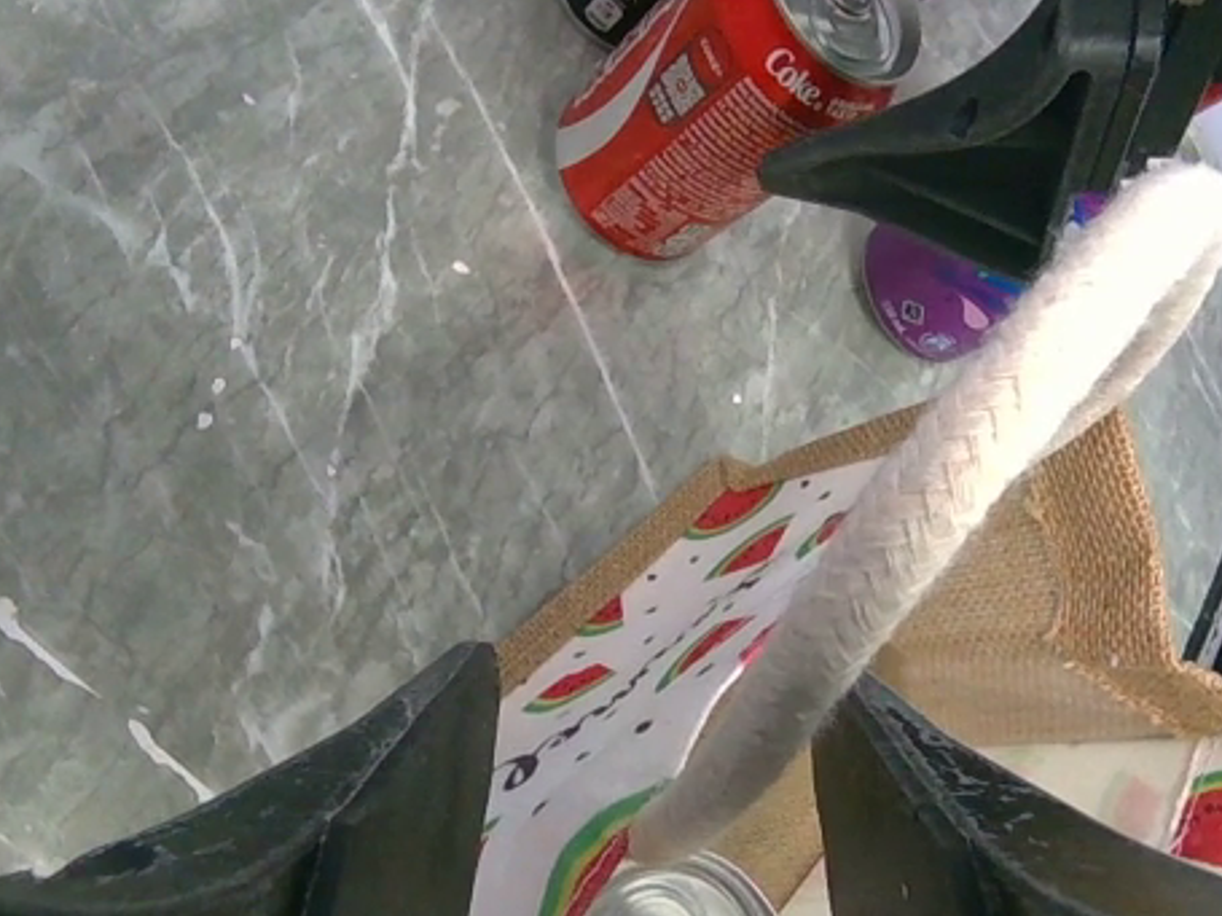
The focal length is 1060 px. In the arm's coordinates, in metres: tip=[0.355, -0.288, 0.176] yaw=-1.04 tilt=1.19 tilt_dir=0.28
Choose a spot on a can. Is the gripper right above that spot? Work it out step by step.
Can: pixel (782, 38)
Spot straight below the gripper: (357, 735)
Gap right in the picture ~ 0.063 m
Gap up in the picture ~ 0.171 m
Picture right, in the arm's axes = (cos(yaw), sin(yaw)) = (cos(-1.04), sin(-1.04)) = (0.506, -0.862)
Picture up, in the arm's axes = (-sin(yaw), cos(yaw)) = (0.862, 0.506)
Move = gap right * picture right + gap up * picture up = 0.063 * (0.506, -0.862) + 0.171 * (0.862, 0.506) = (0.179, 0.032) m
New position = tip + move = (0.355, -0.288) + (0.179, 0.032) = (0.534, -0.256) m
Distance to move = sqrt(0.179**2 + 0.032**2) = 0.182 m
Lined up (within 0.02 m)? 0.182 >= 0.02, so no
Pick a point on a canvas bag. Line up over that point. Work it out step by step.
Canvas bag: pixel (1038, 654)
Spot straight below the gripper: (357, 735)
Gap right in the picture ~ 0.142 m
Gap up in the picture ~ 0.021 m
Picture right, in the arm's axes = (cos(yaw), sin(yaw)) = (cos(-1.04), sin(-1.04)) = (0.506, -0.862)
Picture up, in the arm's axes = (-sin(yaw), cos(yaw)) = (0.862, 0.506)
Move = gap right * picture right + gap up * picture up = 0.142 * (0.506, -0.862) + 0.021 * (0.862, 0.506) = (0.090, -0.112) m
New position = tip + move = (0.355, -0.288) + (0.090, -0.112) = (0.445, -0.400) m
Distance to move = sqrt(0.090**2 + (-0.112)**2) = 0.144 m
Lined up to begin with (within 0.02 m)? 0.144 >= 0.02, so no
